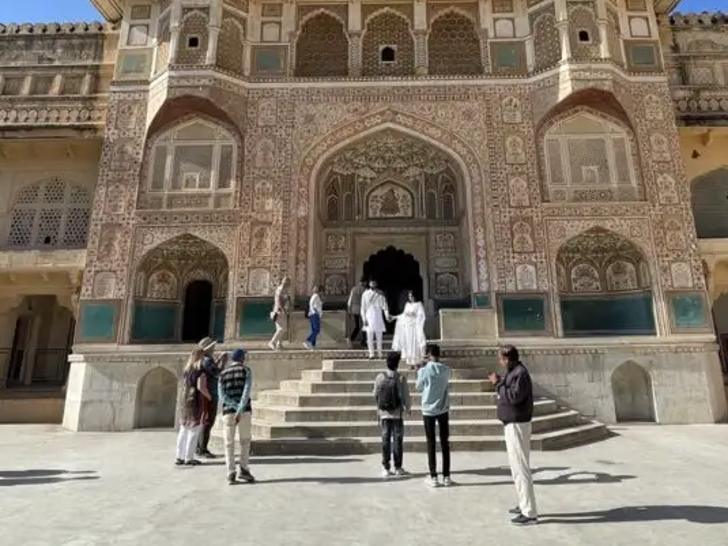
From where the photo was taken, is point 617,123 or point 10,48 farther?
point 10,48

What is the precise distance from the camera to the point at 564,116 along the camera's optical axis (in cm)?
1302

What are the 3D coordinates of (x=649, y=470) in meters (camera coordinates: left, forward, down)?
(-3.21, 7.02, 2.14)

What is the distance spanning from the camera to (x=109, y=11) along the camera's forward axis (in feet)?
48.1

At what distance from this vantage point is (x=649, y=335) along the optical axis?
39.4ft

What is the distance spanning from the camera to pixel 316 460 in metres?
7.85

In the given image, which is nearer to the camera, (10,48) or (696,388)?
(696,388)

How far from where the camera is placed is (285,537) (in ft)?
15.4

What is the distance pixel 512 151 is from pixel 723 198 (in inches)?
230

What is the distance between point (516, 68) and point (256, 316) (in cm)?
811

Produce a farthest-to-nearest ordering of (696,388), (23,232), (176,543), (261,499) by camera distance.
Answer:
1. (23,232)
2. (696,388)
3. (261,499)
4. (176,543)

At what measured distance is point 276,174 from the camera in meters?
13.0

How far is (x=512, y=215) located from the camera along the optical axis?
1268 centimetres

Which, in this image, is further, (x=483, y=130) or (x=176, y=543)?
(x=483, y=130)

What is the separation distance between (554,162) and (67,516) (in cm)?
1096

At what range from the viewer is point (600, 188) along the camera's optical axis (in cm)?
1266

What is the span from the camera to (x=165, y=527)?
497 centimetres

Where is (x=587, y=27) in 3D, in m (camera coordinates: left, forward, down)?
(-5.15, 12.89, -5.66)

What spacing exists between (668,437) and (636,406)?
2.41 m

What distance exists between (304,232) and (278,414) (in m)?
4.68

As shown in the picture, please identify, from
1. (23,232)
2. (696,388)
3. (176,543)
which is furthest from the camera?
(23,232)

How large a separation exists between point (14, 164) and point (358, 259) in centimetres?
891

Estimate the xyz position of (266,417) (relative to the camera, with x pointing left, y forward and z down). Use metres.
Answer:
(1.45, 9.42, 2.06)
